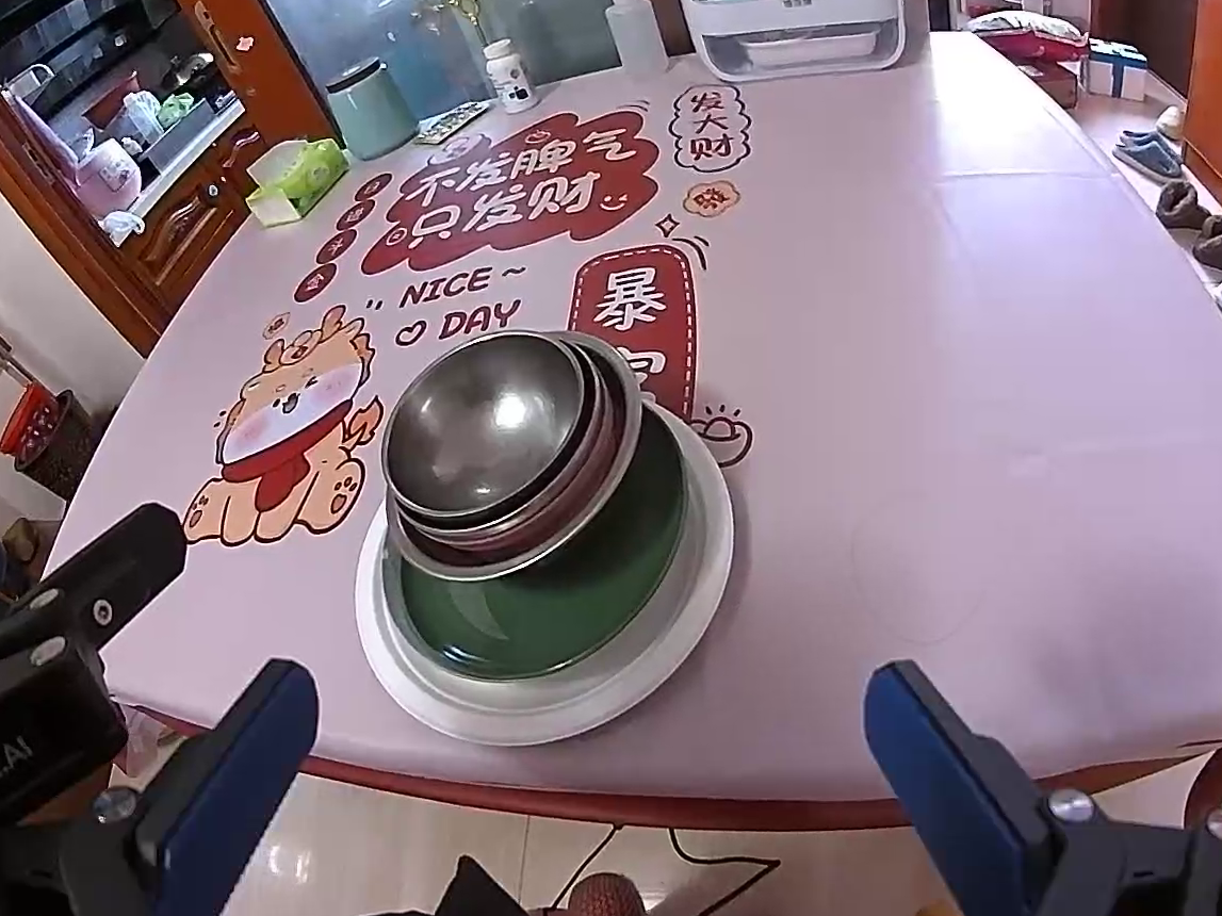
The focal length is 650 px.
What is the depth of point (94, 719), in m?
0.078
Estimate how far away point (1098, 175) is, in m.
0.415
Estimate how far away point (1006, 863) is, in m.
0.063
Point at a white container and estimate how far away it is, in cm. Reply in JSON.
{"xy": [508, 75], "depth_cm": 73.0}
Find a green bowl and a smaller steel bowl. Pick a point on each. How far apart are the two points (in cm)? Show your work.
Green bowl: at (532, 623), depth ~ 30.9 cm
Smaller steel bowl: at (490, 421), depth ~ 32.1 cm
Difference across the image ~ 10.1 cm
Depth difference = 32.1 - 30.9 = 1.2 cm
Distance = sqrt(difference across the image**2 + depth difference**2) = sqrt(10.1**2 + 1.2**2) = 10.2 cm
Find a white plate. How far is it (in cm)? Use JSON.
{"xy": [561, 705], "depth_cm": 29.6}
